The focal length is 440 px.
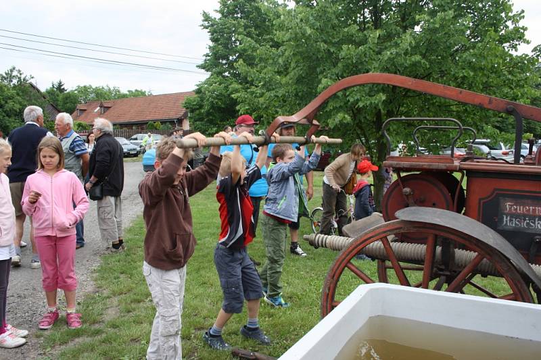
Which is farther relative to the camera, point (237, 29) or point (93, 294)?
point (237, 29)

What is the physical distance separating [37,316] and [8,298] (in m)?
0.63

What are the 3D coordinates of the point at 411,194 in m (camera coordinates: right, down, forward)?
(1.01, 0.11, 3.16)

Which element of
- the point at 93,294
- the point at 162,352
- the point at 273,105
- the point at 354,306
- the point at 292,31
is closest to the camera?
the point at 354,306

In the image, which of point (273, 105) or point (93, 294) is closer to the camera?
point (93, 294)

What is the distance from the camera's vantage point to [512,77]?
7.12m

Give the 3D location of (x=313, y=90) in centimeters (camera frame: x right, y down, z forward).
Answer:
(74, -153, 759)

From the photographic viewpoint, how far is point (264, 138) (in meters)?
3.03

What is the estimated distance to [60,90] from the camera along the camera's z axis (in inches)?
3142

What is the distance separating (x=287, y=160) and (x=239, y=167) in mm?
1851

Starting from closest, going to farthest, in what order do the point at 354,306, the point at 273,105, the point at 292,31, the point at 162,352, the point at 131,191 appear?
1. the point at 354,306
2. the point at 162,352
3. the point at 292,31
4. the point at 273,105
5. the point at 131,191

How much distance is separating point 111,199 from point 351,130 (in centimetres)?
418

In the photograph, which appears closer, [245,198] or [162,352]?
[162,352]

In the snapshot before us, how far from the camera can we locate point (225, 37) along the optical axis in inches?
835

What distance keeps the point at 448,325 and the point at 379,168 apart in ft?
22.2

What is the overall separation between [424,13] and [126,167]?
1843 cm

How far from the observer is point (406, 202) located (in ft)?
10.7

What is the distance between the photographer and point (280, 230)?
4.67 meters

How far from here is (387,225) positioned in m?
2.84

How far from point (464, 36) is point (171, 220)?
604 centimetres

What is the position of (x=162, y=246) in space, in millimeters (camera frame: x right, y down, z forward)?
(-715, 439, 2930)

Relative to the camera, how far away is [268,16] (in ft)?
27.8

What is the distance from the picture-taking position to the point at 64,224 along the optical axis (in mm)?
4039
